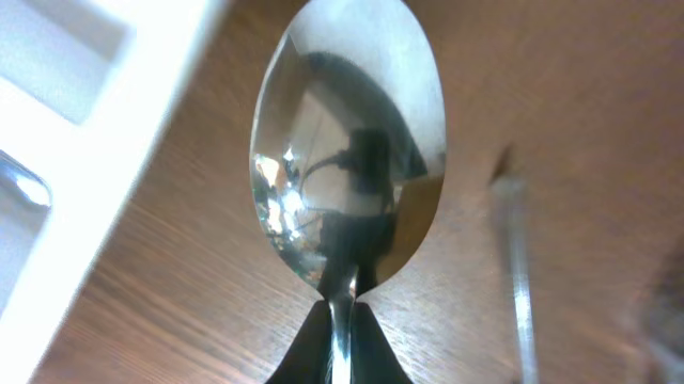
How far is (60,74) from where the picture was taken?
0.544 feet

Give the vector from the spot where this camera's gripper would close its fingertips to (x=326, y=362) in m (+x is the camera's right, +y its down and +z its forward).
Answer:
(-0.002, -0.002, -0.028)

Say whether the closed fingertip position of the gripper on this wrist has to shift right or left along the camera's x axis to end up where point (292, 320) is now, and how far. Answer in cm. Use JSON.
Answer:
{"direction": "left", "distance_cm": 2.5}

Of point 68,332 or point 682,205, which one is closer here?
point 682,205

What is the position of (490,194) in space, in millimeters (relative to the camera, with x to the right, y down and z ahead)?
(72, 2, 165)

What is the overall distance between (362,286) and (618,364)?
0.175 meters

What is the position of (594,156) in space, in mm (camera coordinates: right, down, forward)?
(117, -16, 158)

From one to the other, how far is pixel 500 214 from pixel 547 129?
4.4cm

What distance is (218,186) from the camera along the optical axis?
0.175m

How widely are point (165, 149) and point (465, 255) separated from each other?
0.523 feet

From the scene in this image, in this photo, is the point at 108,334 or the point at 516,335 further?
the point at 108,334

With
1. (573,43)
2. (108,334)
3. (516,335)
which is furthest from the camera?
(108,334)

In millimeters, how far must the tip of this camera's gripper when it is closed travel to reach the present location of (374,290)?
90

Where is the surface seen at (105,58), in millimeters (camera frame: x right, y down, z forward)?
(-111, -63, 163)

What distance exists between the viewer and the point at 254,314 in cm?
19.0

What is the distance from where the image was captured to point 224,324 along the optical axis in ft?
0.634

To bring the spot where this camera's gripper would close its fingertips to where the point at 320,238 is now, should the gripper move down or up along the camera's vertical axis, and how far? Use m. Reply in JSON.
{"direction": "up", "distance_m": 0.022}

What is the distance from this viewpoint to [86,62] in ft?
0.537

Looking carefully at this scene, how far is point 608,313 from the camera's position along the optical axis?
0.572 feet

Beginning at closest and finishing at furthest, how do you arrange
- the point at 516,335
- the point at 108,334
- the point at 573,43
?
the point at 573,43 < the point at 516,335 < the point at 108,334

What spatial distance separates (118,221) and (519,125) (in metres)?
0.207

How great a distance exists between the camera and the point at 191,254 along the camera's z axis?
185 mm

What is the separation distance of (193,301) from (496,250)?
0.163 m

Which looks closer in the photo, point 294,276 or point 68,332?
point 294,276

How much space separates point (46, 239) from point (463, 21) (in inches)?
9.42

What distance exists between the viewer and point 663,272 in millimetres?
167

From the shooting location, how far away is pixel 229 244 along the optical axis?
0.182m
